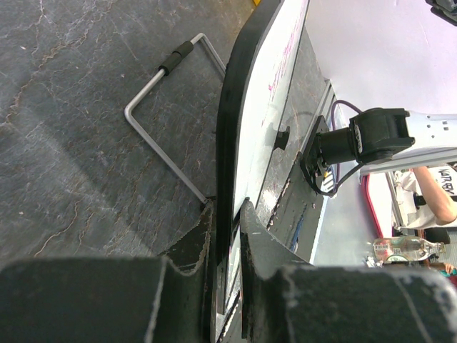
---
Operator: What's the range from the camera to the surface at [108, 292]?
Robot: about 32 mm
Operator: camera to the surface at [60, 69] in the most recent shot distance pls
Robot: about 171 mm
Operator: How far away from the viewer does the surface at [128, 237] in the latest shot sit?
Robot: about 188 mm
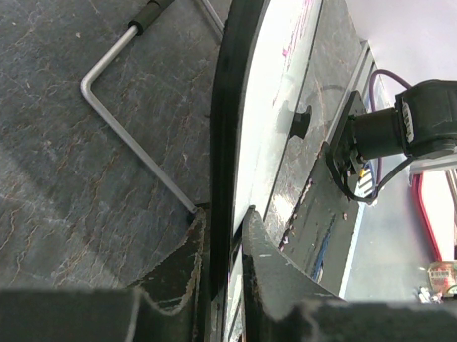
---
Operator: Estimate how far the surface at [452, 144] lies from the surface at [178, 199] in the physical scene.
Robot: about 349 mm
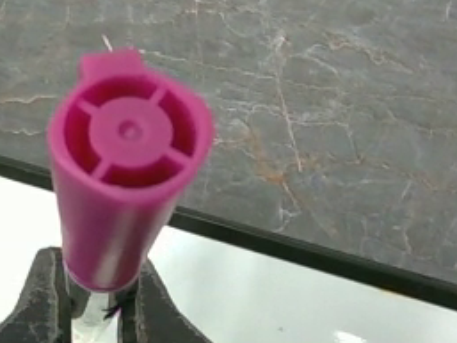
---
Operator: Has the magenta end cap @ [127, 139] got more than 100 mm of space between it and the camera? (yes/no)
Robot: no
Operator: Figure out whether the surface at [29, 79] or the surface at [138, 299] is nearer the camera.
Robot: the surface at [138, 299]
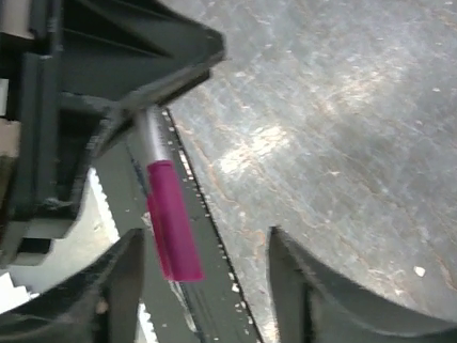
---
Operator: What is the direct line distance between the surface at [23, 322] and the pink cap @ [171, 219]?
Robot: about 77 mm
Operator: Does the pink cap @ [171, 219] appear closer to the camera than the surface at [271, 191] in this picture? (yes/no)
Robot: yes
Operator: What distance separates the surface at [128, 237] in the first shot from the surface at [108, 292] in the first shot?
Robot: about 169 mm
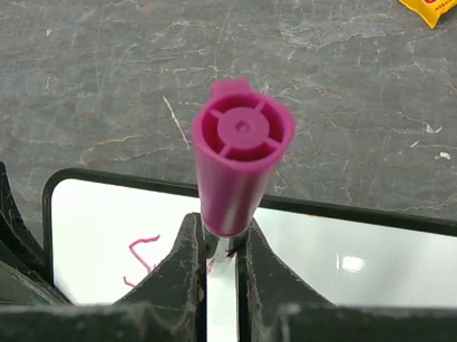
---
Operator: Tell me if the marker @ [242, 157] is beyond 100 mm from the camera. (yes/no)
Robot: no
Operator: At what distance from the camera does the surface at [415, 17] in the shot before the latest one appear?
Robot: about 324 mm
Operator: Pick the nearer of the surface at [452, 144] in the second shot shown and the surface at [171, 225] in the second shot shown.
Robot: the surface at [171, 225] in the second shot shown
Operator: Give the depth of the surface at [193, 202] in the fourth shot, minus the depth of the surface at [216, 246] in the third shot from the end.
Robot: 223 mm
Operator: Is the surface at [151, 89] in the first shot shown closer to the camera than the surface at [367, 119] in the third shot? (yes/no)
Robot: yes
